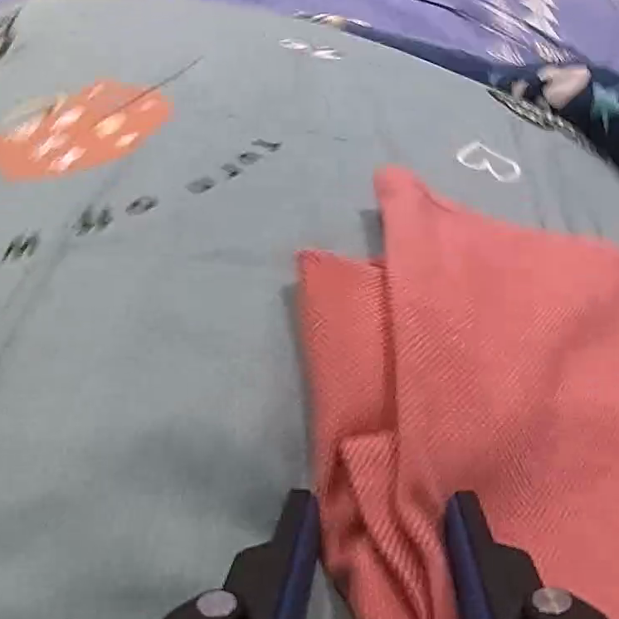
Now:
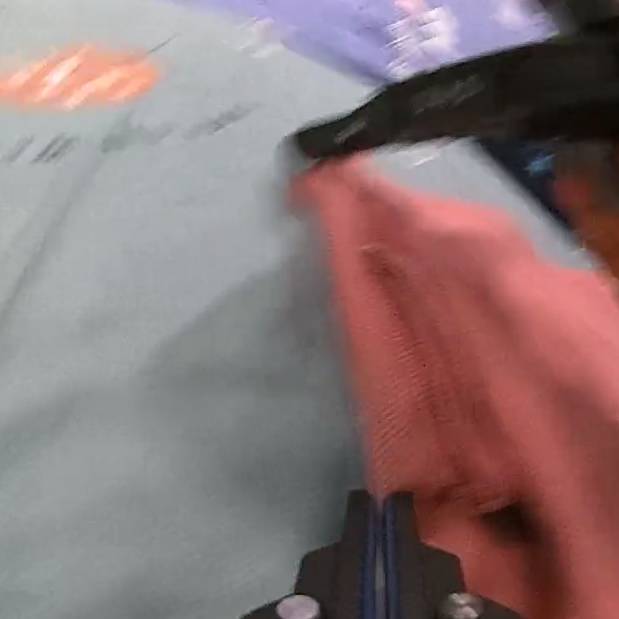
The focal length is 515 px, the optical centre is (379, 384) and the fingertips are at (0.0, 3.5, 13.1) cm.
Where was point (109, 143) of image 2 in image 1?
[89, 215]
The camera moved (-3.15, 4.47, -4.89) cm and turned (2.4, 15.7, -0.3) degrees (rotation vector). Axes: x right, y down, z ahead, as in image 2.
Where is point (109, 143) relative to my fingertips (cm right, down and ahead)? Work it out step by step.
Same point in image 1: (89, 215)
Lens distortion: noticeable, but triangulation still works here
Corrected for the turn = (89, 215) rotated by (-2.4, -15.7, 0.3) degrees = (-129, 201)
Shift in x = -129 - 109 = -238 px
Pixels from centre = -129 - 379 = -508 px
Depth = (focal length * move right - pixels from centre * move ahead) / shift = (515 * (-3.15) - (-508) * (-4.89)) / (-238) = (-1622.25 - 2484.12) / (-238) = -4106.37 / (-238) = 17.3 cm
Right of the camera: about -11.1 cm
Down from the camera: about -9.9 cm
From the fingertips = (right, down, depth) - fingertips = (-11.1, -9.9, 17.3) - (0.0, 3.5, 13.1) = (-11.1, -13.4, 4.2) cm
Is that point where the fingertips would close? no
